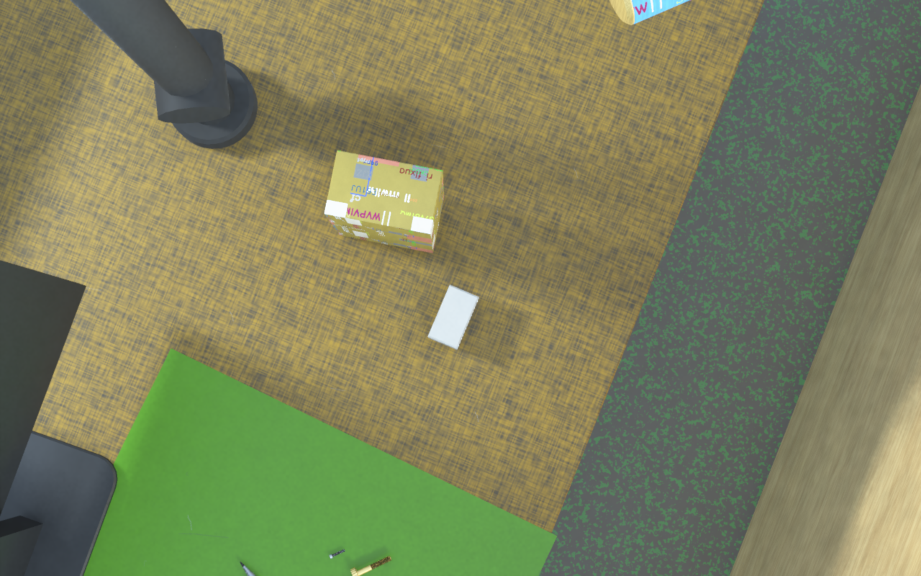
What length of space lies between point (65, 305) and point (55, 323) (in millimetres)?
21

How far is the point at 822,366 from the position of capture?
81.18 inches

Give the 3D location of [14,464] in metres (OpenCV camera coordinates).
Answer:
(-0.424, 0.168, 1.338)

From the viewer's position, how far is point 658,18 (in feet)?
4.806

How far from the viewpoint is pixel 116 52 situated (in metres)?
1.459

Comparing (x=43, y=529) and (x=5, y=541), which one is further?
(x=43, y=529)

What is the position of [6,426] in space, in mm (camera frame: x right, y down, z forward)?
(-411, 125, 1272)

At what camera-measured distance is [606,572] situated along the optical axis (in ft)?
6.911

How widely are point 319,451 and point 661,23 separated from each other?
0.566m

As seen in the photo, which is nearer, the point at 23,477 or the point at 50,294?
the point at 50,294

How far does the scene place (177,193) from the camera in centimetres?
144.8

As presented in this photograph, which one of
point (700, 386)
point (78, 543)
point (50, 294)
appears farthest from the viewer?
point (700, 386)

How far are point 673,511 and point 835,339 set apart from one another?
1.153 ft

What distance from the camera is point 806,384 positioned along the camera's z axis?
2.116 meters

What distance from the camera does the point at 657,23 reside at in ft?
4.804

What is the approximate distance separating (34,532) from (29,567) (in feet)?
0.143

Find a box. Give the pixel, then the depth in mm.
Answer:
(385, 201), 1271 mm

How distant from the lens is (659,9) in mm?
1120
